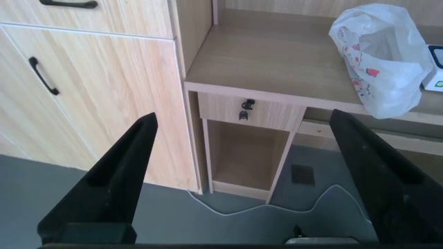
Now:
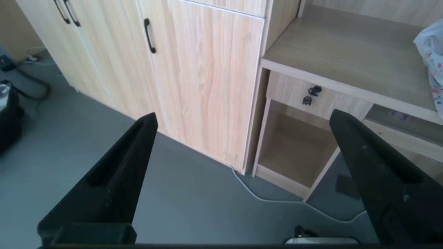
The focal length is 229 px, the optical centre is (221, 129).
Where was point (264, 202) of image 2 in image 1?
[229, 216]
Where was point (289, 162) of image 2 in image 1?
[243, 169]
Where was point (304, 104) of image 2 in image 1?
[241, 119]
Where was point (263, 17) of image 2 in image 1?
[172, 38]
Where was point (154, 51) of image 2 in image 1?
[56, 92]
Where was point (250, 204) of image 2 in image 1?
[215, 223]
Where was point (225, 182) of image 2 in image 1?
[183, 207]
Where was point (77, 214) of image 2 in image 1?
on the gripper
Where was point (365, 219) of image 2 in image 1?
[324, 203]
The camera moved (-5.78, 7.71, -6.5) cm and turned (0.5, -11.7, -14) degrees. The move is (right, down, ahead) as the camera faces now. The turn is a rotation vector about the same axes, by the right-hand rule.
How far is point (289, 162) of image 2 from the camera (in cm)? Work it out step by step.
Match in image 1: (243, 169)
Lens distortion: small
Without the rotation = (243, 169) rotated by (-0.5, 11.7, 14) degrees = (280, 183)
Shift in y = 183 - 162 = 21 px
Pixels from centre = 183 - 129 = 54 px
Depth = (focal length * move down - pixels from centre * move ahead) / shift = (229 * 7.71 - 54 * (-6.5)) / 21 = (1765.59 - (-351)) / 21 = 2116.59 / 21 = 100.8 cm
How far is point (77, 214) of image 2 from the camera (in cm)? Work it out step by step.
Match in image 1: it moves with the camera, so can't triangulate
Estimated depth: about 7.1 cm
